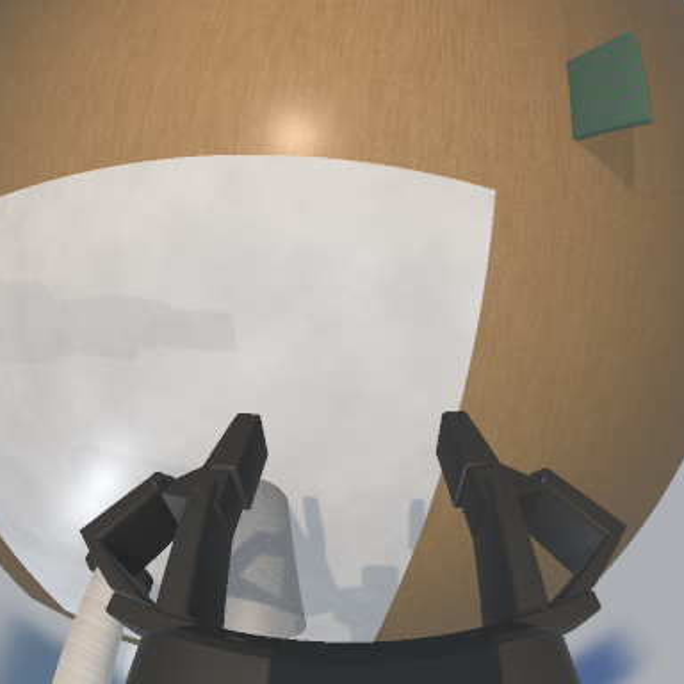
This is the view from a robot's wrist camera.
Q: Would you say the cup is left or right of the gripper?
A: Left.
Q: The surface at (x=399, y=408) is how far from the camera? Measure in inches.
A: Approx. 8.1 inches.
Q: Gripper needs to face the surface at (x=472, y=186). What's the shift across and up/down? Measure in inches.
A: 3.0 inches to the right, 4.1 inches up.
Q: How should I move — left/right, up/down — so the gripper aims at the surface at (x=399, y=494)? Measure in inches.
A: 1.5 inches to the right, 5.0 inches down.
